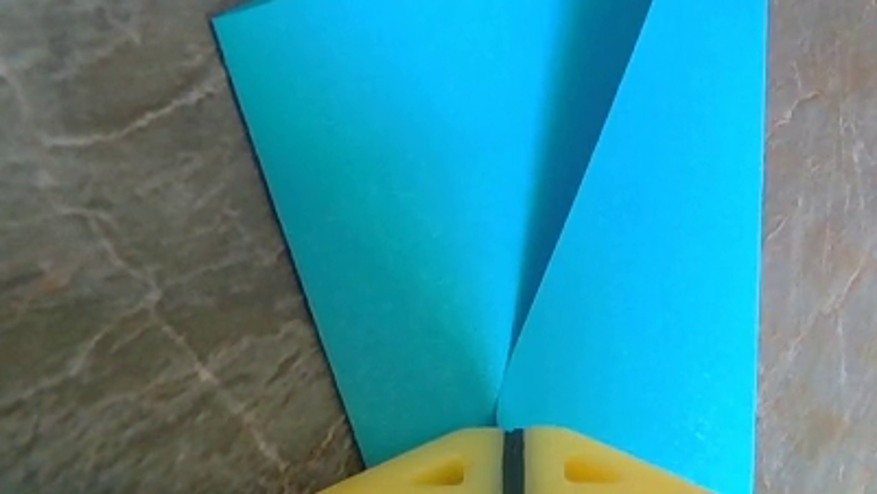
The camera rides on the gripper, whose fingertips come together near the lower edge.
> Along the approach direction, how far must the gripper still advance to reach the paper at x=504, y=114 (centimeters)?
1.3 centimeters
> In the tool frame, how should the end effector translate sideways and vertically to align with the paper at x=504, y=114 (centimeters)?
0.1 centimeters left, then 3.7 centimeters up
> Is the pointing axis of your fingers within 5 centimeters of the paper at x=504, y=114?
Yep
